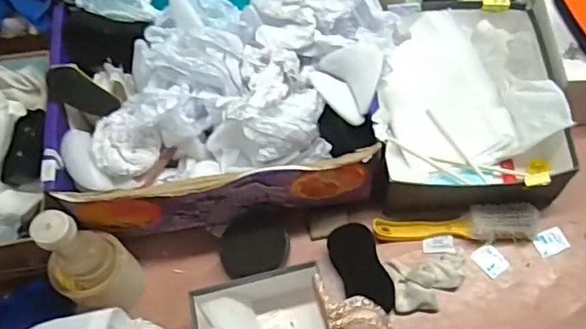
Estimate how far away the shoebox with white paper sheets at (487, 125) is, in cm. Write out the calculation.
Opposite edges: (459, 6), (458, 215)
Actual size parallel to the image plane ≈ 30.5 cm
Size in the image = √((459 − 458)² + (215 − 6)²) = 209 px
Focal length ≈ 530 px
Distance from the camera = focal length × actual size ÷ size in the image = 530 × 30.5 ÷ 209 = 77.3 cm
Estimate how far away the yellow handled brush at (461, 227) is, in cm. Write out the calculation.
Opposite edges: (372, 228), (538, 221)
Actual size parallel to the image plane ≈ 23.1 cm
Size in the image = √((538 − 372)² + (228 − 221)²) = 166 px
Distance from the camera = focal length × actual size ÷ size in the image = 530 × 23.1 ÷ 166 = 73.8 cm
